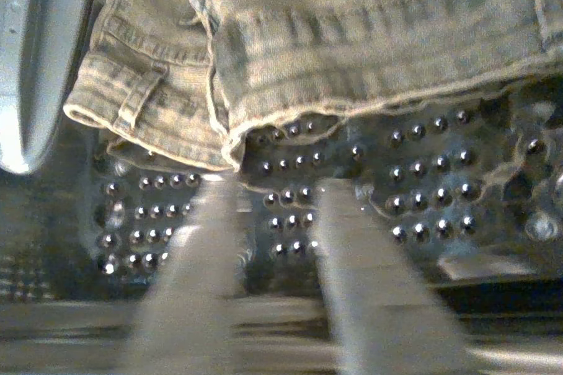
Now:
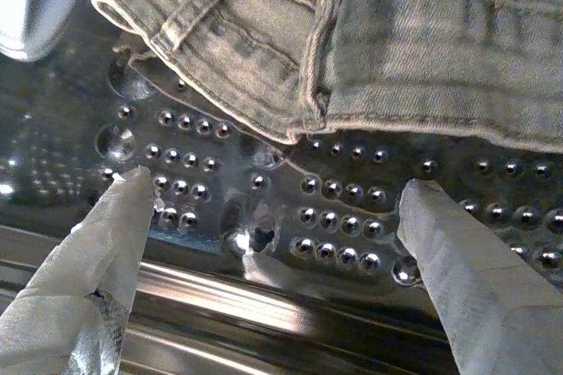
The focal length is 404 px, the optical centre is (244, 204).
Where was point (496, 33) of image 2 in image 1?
[322, 34]
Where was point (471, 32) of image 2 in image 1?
[300, 40]
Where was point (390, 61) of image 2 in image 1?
[251, 76]
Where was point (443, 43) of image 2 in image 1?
[282, 53]
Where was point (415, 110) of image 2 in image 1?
[277, 102]
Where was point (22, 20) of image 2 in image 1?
[19, 142]
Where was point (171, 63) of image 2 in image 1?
[133, 139]
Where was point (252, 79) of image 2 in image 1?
[199, 131]
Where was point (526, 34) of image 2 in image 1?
[345, 28]
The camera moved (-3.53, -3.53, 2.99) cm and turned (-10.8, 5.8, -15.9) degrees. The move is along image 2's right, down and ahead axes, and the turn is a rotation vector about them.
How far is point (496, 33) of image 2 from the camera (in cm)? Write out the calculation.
Match in image 1: (322, 34)
Lens distortion: small
Corrected for the turn = (322, 34) rotated by (10.8, -5.8, 15.9) degrees = (344, -33)
Parallax in x = 344 - 496 = -152 px
Pixels from centre = 344 - 244 = 100 px
Depth = (focal length · move right - pixels from centre · move ahead) / parallax = (404 · (-3.53) - 100 · 2.99) / (-152) = (-1426.12 - 299) / (-152) = -1725.12 / (-152) = 11.3 cm
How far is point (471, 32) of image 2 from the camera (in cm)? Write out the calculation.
Match in image 1: (300, 40)
Lens distortion: small
Corrected for the turn = (300, 40) rotated by (10.8, -5.8, 15.9) degrees = (320, -34)
Parallax in x = 320 - 471 = -151 px
Pixels from centre = 320 - 244 = 76 px
Depth = (focal length · move right - pixels from centre · move ahead) / parallax = (404 · (-3.53) - 76 · 2.99) / (-151) = (-1426.12 - 227.24) / (-151) = -1653.36 / (-151) = 10.9 cm
